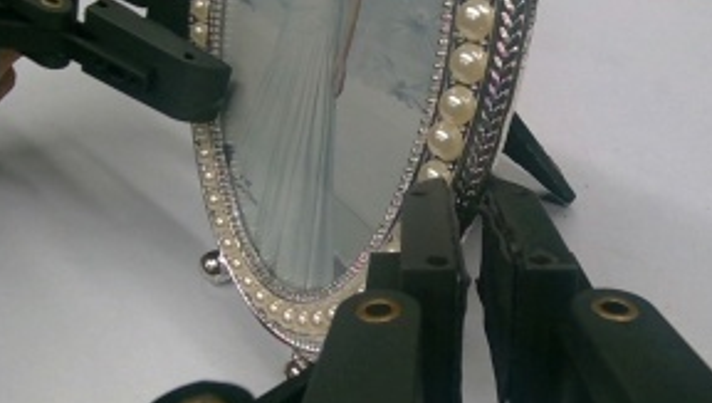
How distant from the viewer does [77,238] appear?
221 millimetres

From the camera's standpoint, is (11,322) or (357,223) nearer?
(357,223)

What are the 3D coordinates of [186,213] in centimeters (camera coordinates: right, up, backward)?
(-6.7, -0.5, -22.5)

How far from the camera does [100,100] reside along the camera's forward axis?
285 mm

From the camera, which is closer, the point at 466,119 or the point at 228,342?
the point at 466,119

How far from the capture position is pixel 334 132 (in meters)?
0.15

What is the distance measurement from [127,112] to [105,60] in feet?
0.40

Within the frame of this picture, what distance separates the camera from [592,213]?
0.20 m

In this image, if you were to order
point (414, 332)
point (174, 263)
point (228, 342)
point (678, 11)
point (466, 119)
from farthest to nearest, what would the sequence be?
point (678, 11), point (174, 263), point (228, 342), point (466, 119), point (414, 332)

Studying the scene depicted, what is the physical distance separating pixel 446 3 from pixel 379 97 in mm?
41

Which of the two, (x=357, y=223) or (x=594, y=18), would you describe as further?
(x=594, y=18)

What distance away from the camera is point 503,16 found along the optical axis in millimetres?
92

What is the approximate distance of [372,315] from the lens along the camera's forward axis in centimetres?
6.8

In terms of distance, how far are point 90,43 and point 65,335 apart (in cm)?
9.7

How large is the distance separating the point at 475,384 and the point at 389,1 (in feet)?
0.37

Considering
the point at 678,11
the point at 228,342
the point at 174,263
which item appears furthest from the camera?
the point at 678,11

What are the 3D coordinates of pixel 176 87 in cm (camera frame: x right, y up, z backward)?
(-5.2, 3.4, -16.5)

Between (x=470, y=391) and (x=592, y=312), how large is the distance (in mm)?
106

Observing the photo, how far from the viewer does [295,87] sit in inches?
6.33

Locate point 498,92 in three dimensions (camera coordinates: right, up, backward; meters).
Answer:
(0.026, 0.020, -0.095)

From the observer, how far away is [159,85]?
0.545ft

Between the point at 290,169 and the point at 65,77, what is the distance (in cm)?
20.0

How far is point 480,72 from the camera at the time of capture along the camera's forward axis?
3.81 inches
